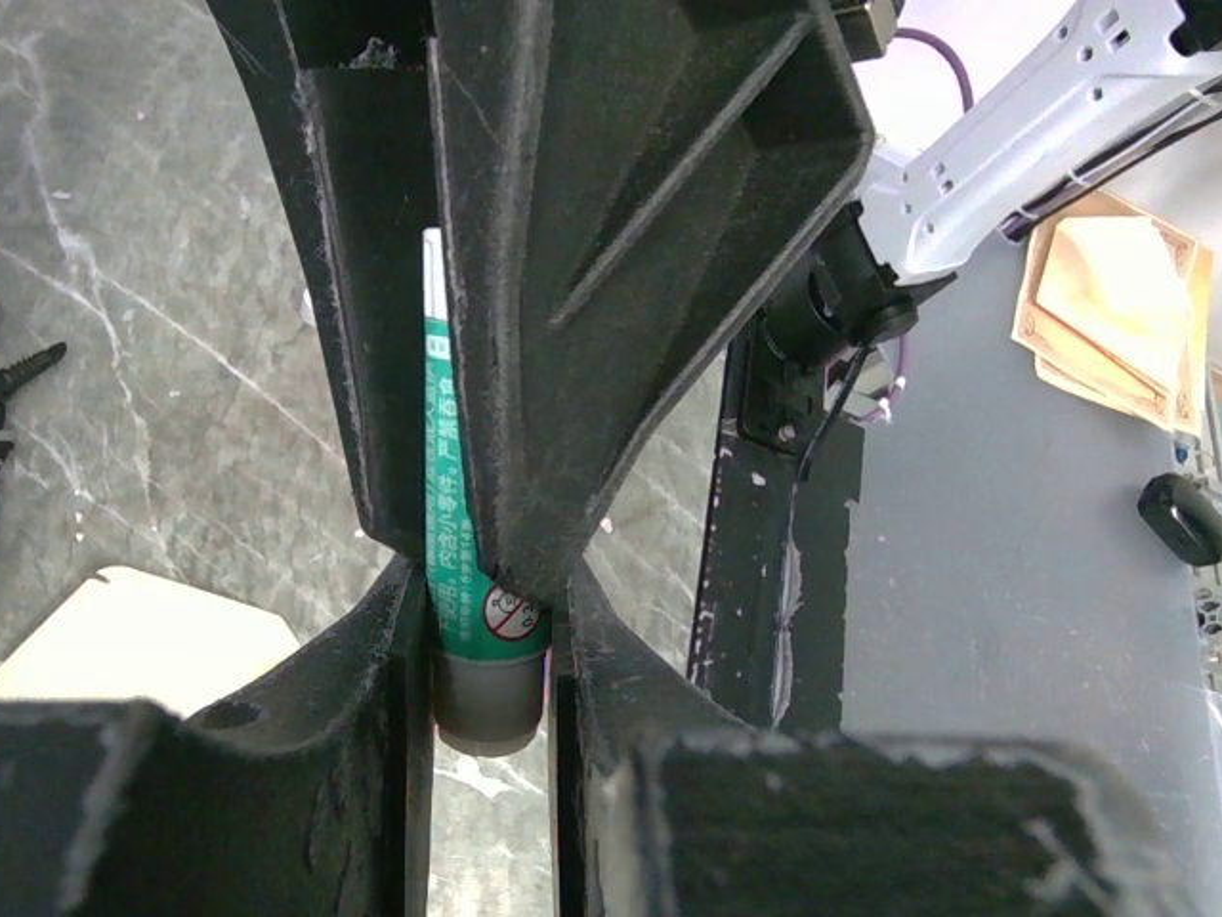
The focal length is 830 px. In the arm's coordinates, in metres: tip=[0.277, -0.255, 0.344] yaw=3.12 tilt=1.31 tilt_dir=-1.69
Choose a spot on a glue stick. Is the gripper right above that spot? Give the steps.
Glue stick: at (445, 478)
Going straight down, the gripper lands at: (502, 560)
Gap right in the image ≈ -0.020 m
Gap up in the image ≈ -0.002 m
Image right, in the arm's axes = (cos(yaw), sin(yaw)) = (cos(3.12), sin(3.12)) = (-1.000, 0.022)
Image up, in the arm's axes = (-sin(yaw), cos(yaw)) = (-0.022, -1.000)
Move = gap right × image right + gap up × image up = -0.020 × (-1.000, 0.022) + (-0.002) × (-0.022, -1.000) = (0.020, 0.002) m
Target = tip + move = (0.277, -0.255) + (0.020, 0.002) = (0.297, -0.253) m
Length of the move = √(0.020² + 0.002²) = 0.02010 m
Lined up (within 0.02 m)? 0.02010 ≥ 0.02, so no
